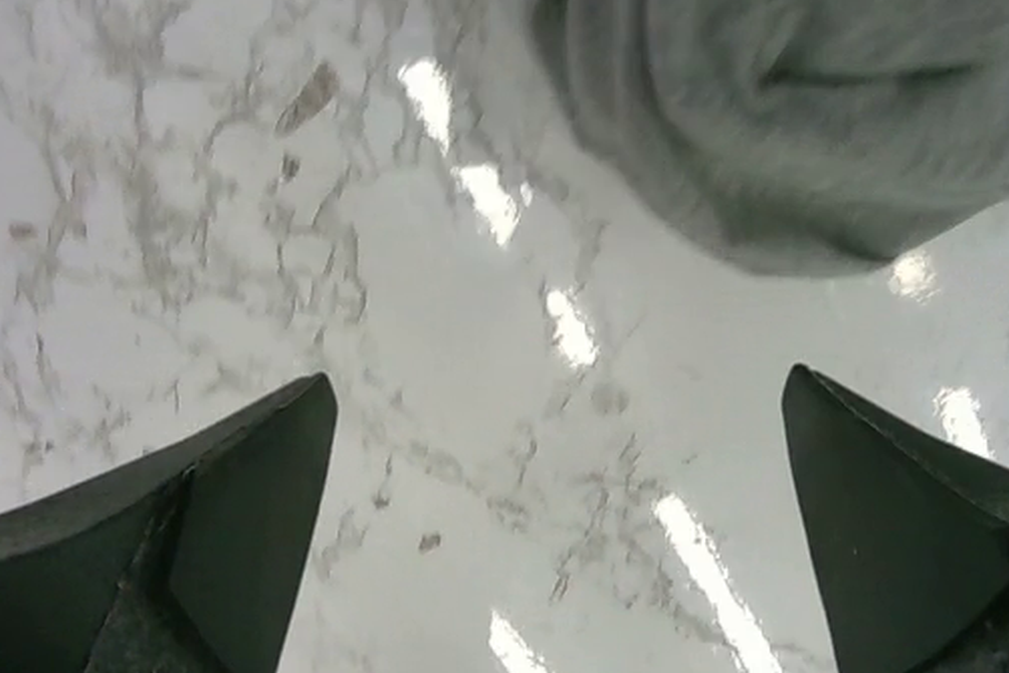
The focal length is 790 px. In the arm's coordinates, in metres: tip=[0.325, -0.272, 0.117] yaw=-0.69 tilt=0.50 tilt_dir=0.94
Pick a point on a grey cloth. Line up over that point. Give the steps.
Grey cloth: at (831, 27)
Where the gripper would land: (568, 232)
Gap right in the picture ≈ 0.052 m
Gap up in the picture ≈ 0.064 m
Picture right, in the arm's axes = (cos(yaw), sin(yaw)) = (cos(-0.69), sin(-0.69)) = (0.771, -0.637)
Picture up, in the arm's axes = (-sin(yaw), cos(yaw)) = (0.637, 0.771)
Move = gap right × picture right + gap up × picture up = 0.052 × (0.771, -0.637) + 0.064 × (0.637, 0.771) = (0.081, 0.016) m
New position = tip + move = (0.325, -0.272) + (0.081, 0.016) = (0.406, -0.256) m
Length of the move = √(0.081² + 0.016²) = 0.083 m
Lined up before the move (within 0.02 m)? 0.083 ≥ 0.02, so no
